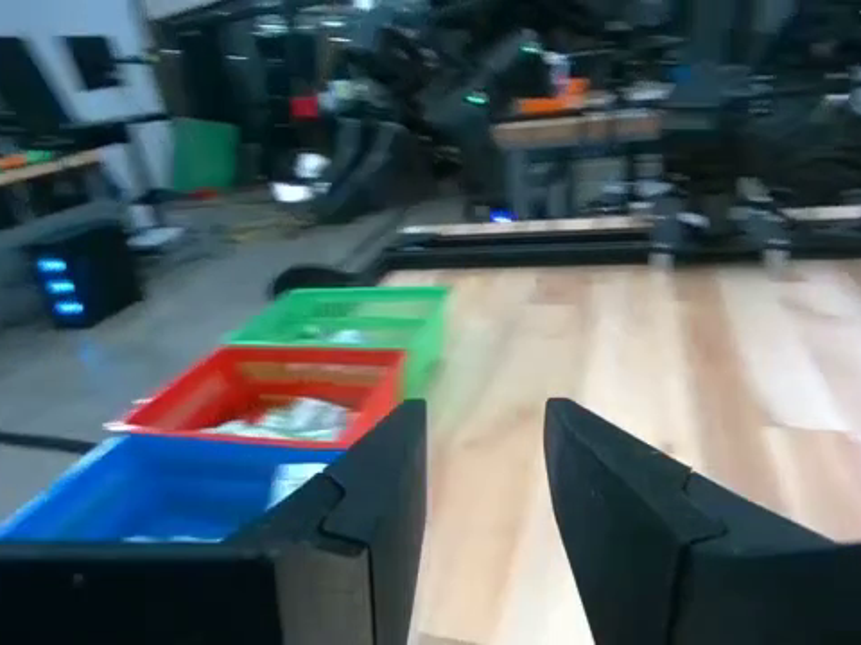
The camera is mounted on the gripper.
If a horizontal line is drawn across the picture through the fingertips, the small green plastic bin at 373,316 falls above it.
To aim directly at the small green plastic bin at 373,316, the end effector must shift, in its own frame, down.
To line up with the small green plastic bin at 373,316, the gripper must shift left.
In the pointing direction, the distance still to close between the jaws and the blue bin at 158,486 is 19cm.
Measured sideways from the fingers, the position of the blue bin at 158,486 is 17cm to the left.
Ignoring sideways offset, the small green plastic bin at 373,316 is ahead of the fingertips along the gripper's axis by 38cm.
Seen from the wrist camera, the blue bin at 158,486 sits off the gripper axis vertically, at 15cm down.
